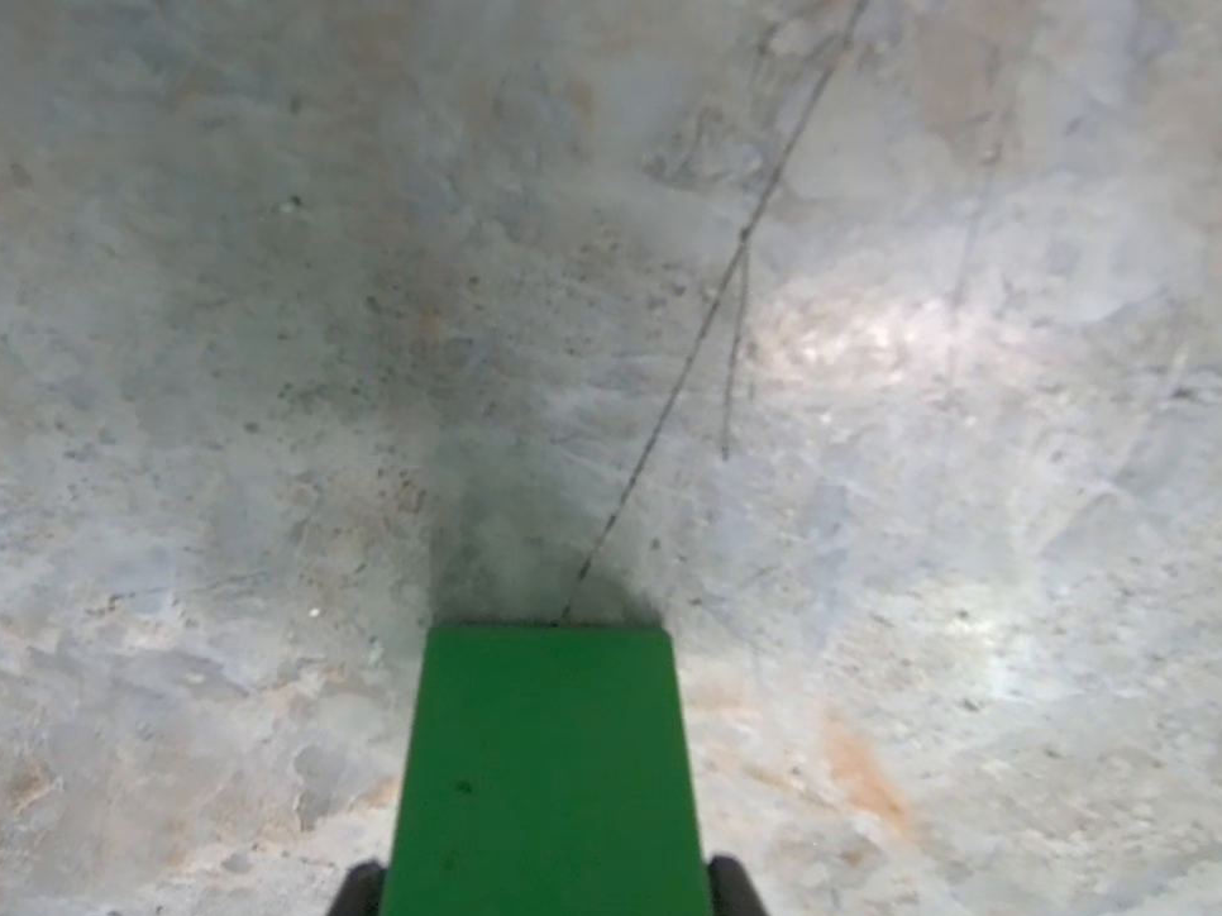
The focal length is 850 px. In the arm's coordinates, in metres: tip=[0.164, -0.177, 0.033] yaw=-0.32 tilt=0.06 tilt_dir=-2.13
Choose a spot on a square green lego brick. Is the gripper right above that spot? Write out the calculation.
Square green lego brick: at (547, 793)
Spot straight below the gripper: (546, 894)
Error right in the image ≈ 0.000 m
Error up in the image ≈ 0.013 m
Image right, in the arm's axes = (cos(yaw), sin(yaw)) = (cos(-0.32), sin(-0.32)) = (0.949, -0.315)
Image up, in the arm's axes = (-sin(yaw), cos(yaw)) = (0.315, 0.949)
Move = error right * image right + error up * image up = 0.000 * (0.949, -0.315) + 0.013 * (0.315, 0.949) = (0.004, 0.012) m
Target = tip + move = (0.164, -0.177) + (0.004, 0.012) = (0.168, -0.165) m
Distance to move = sqrt(0.004^2 + 0.012^2) = 0.013 m
Lined up (within 0.02 m)? 0.013 < 0.02, so yes
